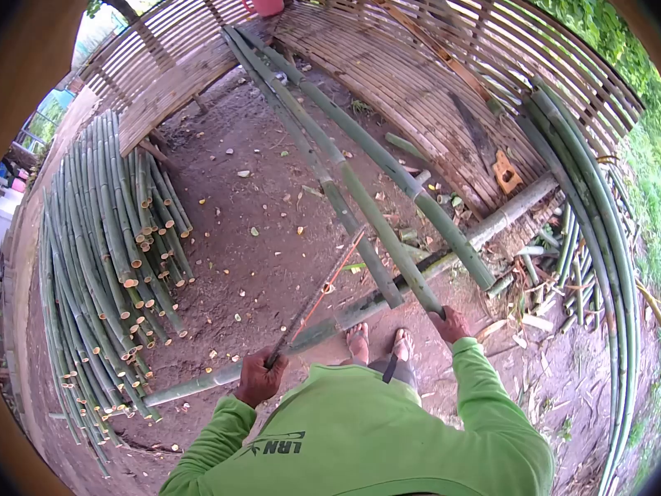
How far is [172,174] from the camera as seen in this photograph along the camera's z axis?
161.1 cm

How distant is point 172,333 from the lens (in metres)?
1.276

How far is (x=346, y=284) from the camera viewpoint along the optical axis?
1330 millimetres

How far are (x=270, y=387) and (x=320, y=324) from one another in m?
0.380

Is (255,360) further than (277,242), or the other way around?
(277,242)

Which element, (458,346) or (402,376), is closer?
(458,346)

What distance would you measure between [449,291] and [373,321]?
1.415 feet

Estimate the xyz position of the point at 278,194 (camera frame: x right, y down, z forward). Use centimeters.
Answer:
(-31.1, -32.3, 148.0)

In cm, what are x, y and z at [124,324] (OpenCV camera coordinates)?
(-91.9, 34.3, 82.3)

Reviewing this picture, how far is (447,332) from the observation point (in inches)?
22.35

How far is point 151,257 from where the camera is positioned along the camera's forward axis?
1.281 m

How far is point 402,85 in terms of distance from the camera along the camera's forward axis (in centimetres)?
88.8

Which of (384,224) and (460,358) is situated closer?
(460,358)

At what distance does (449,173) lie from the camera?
784 mm

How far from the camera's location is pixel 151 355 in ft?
4.003

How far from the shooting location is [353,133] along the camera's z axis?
0.803 m

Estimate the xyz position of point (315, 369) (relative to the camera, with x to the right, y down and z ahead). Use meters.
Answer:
(-0.034, 0.268, 0.517)

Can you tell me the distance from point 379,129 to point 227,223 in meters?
1.112

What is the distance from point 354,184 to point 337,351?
2.865ft

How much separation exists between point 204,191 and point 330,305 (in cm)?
113.1

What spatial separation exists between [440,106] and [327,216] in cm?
82.9

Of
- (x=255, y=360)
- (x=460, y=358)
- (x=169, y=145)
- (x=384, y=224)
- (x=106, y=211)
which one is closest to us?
(x=255, y=360)

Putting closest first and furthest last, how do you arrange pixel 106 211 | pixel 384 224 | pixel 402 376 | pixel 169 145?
pixel 402 376
pixel 384 224
pixel 106 211
pixel 169 145
